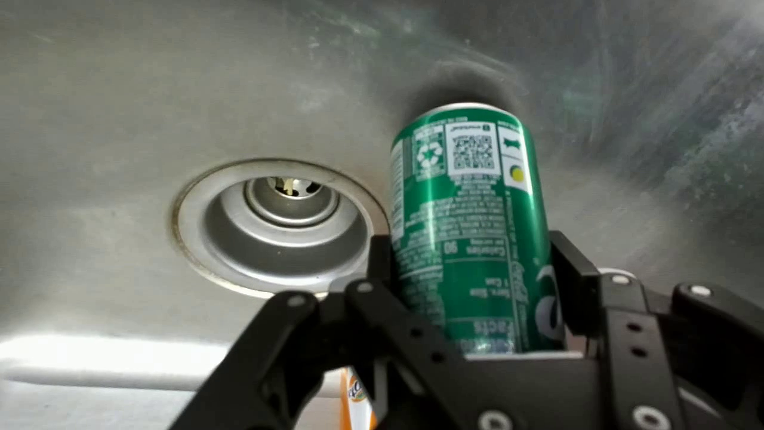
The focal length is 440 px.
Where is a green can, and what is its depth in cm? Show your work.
Location: (471, 221)
Edges: (393, 244), (545, 220)
Size in the image = sqrt((545 - 393)^2 + (244 - 220)^2) = 154 px
Physical size ≈ 5.2 cm
Depth = focal length * physical size / size in the image = 440 * 5.2 / 154 = 14.9 cm
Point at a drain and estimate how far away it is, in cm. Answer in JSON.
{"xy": [286, 227], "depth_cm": 28.3}
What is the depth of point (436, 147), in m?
0.150
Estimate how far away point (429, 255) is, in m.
0.138
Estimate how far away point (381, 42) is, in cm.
15.8
